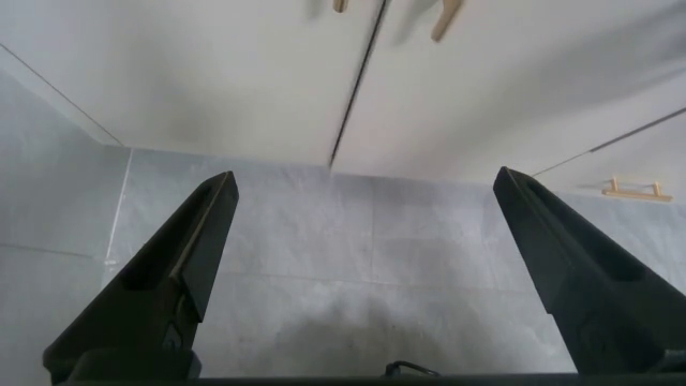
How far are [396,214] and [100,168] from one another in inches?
24.79

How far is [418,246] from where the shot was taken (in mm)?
826

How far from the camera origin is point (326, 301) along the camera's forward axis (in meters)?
0.766

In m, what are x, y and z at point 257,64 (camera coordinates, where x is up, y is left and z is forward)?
(0.155, 0.098, 0.403)

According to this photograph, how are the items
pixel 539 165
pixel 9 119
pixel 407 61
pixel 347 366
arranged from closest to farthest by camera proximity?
pixel 407 61 < pixel 9 119 < pixel 539 165 < pixel 347 366

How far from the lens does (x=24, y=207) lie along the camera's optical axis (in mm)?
496

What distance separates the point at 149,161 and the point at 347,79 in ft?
1.827

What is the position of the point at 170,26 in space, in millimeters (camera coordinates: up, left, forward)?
(174, 173, 347)

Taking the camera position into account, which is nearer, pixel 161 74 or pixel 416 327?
pixel 161 74

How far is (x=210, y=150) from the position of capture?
65.9cm

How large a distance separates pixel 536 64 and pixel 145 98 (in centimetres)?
50.2

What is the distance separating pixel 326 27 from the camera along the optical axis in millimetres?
341

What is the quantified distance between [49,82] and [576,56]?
642 mm

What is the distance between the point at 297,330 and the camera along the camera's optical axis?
2.441ft

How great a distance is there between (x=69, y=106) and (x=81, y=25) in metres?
0.220

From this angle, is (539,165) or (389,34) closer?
(389,34)

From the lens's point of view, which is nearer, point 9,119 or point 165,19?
point 165,19

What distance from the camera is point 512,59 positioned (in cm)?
36.9

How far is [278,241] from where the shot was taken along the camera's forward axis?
0.780 m

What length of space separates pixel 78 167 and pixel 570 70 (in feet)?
2.481

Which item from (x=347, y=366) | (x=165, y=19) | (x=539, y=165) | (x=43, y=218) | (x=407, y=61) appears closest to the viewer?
(x=165, y=19)

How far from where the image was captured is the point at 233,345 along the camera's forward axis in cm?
71.8

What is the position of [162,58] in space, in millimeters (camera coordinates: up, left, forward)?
(162, 208, 398)
